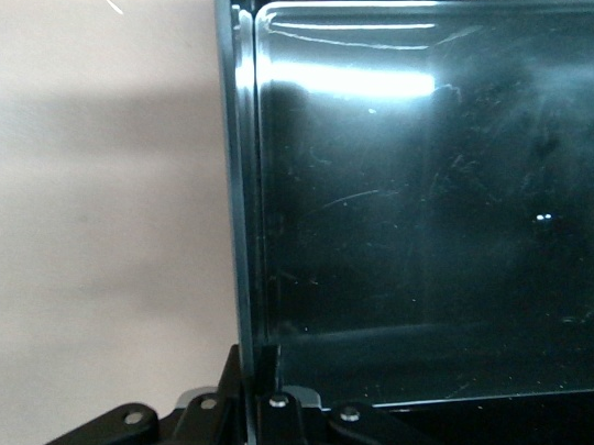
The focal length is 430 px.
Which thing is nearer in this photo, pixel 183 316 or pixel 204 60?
pixel 204 60

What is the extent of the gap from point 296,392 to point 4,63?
8.11 inches

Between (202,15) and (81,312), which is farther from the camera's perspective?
(81,312)

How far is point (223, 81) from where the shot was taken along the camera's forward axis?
9.5 cm

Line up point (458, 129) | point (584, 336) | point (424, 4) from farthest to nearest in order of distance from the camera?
point (584, 336) → point (458, 129) → point (424, 4)

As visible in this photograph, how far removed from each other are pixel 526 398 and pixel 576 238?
0.095 m

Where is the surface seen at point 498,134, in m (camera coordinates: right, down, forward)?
(0.098, -0.043, 0.208)

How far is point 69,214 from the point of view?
0.730ft

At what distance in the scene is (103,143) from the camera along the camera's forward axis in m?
0.214

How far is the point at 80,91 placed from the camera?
20.6cm

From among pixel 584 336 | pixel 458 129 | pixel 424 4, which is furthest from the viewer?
pixel 584 336

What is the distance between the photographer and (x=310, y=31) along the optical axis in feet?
0.622

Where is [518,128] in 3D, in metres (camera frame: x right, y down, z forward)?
(0.107, -0.046, 0.207)

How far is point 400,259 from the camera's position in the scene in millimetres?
222

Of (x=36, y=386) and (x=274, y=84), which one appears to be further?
(x=36, y=386)

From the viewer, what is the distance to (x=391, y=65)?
197 mm

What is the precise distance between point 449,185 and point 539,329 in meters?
0.097

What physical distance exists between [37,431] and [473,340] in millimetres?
265

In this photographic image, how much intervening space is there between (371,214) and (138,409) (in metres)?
0.142

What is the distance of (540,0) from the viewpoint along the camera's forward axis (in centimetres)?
18.7

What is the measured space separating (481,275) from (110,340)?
209 mm

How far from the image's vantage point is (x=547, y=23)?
193 mm

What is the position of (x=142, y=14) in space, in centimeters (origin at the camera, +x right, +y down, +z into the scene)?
(-7.4, -10.0, 19.8)
